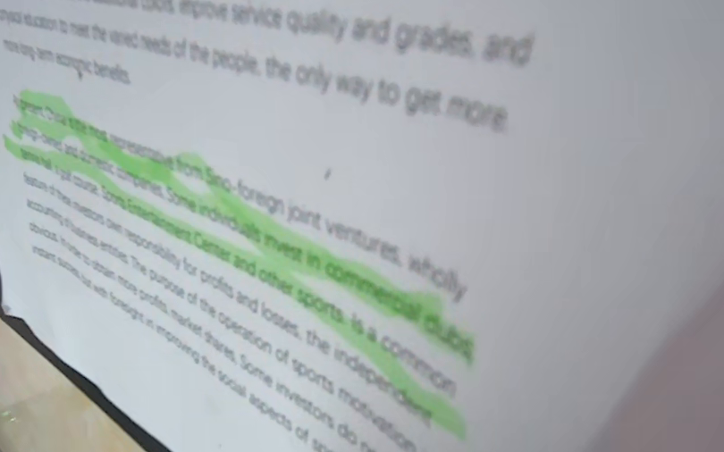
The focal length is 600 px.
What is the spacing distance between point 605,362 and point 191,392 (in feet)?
0.304

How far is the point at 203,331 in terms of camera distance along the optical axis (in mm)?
120

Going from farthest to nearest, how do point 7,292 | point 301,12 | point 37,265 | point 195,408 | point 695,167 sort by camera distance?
point 7,292
point 37,265
point 195,408
point 301,12
point 695,167

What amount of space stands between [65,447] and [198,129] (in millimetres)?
162

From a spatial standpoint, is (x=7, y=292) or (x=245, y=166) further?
(x=7, y=292)

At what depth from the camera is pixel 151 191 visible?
0.120 meters

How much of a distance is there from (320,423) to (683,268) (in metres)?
0.063

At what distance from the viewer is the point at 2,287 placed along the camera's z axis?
0.198m

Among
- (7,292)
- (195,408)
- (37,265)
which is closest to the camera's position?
(195,408)

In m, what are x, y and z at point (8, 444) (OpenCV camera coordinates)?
(-0.170, 0.097, 0.265)

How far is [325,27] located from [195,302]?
6.0cm

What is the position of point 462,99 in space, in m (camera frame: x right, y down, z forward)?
(0.011, -0.013, 0.071)

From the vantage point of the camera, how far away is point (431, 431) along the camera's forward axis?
0.276 ft

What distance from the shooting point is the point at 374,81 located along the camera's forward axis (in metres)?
0.079

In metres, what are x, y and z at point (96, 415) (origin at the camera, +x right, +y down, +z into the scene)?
(-0.084, 0.056, 0.178)

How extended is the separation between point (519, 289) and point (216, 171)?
0.057 meters

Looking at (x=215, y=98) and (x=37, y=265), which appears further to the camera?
(x=37, y=265)

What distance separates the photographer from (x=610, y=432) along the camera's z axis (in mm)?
67

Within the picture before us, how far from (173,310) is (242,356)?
2.3 centimetres

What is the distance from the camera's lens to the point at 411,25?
0.243ft

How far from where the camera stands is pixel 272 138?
94mm

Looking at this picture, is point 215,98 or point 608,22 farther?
point 215,98

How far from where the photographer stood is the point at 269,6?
8.9cm
